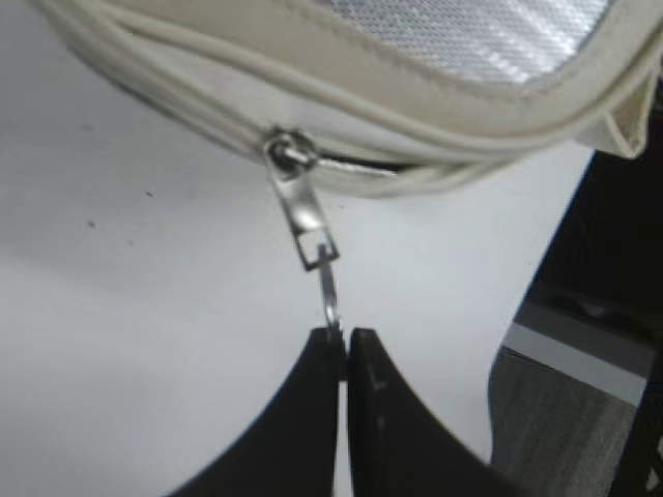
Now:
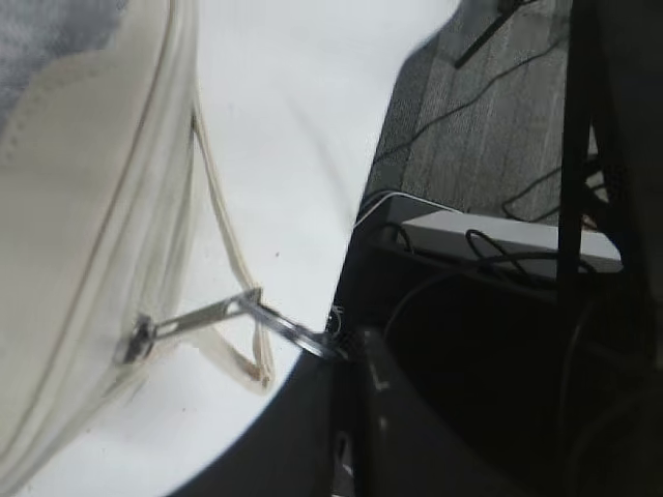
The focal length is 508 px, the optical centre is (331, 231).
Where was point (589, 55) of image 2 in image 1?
out of view
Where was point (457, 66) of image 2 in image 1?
out of view
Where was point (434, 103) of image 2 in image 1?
out of view
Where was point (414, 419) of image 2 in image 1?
on the gripper
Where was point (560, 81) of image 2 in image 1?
out of view
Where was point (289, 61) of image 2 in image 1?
out of view
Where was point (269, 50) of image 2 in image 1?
out of view
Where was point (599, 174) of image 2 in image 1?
out of view
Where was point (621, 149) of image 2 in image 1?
out of view
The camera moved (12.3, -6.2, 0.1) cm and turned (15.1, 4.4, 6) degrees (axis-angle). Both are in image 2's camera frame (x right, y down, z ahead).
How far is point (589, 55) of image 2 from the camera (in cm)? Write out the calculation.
In image 1: out of view, so can't triangulate
Estimated depth ≈ 32.4 cm
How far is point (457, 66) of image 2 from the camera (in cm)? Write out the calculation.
In image 1: out of view, so can't triangulate
Estimated depth ≈ 116.6 cm
